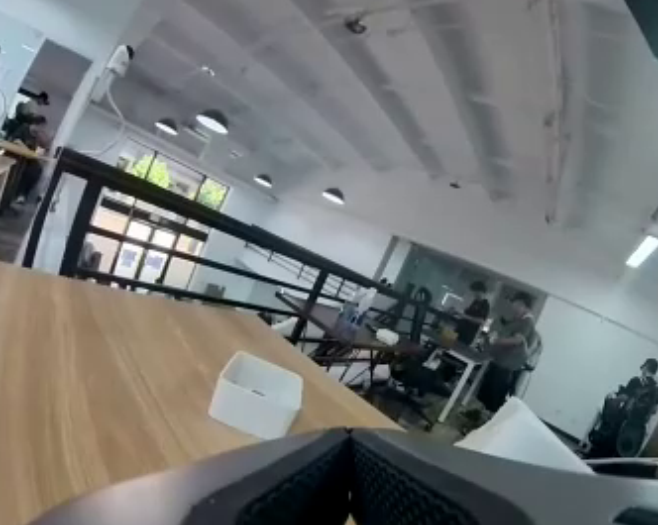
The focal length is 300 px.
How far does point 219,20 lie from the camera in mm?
3461

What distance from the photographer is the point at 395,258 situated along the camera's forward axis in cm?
545.2

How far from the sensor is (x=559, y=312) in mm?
3973

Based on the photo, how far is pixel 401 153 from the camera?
5310 mm

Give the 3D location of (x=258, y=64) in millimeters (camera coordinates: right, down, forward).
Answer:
(-1113, -3091, 4201)

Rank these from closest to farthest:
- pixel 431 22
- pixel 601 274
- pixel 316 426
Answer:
1. pixel 316 426
2. pixel 431 22
3. pixel 601 274

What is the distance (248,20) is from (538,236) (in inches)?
215.49

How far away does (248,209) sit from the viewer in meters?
6.39

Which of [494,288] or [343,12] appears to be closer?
[343,12]

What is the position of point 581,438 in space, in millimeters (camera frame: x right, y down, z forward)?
(3814, 2635, 3194)

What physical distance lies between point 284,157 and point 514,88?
4.77 m

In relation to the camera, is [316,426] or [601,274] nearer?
[316,426]

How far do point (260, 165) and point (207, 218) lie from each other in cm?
554.9

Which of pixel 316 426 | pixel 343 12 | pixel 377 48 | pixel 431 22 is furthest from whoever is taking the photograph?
pixel 377 48

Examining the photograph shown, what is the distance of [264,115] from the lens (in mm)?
5521

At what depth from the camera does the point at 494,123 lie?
3410 mm

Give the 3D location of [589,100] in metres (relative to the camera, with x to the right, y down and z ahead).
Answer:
(2.406, -1.588, 2.067)

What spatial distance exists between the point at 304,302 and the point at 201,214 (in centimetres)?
79.5

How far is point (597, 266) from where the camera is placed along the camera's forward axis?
12.602 feet

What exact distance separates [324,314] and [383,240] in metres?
3.92

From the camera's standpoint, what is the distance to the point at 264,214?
643.9cm

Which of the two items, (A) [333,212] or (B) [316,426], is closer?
(B) [316,426]

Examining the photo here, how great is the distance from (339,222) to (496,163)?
302.4cm
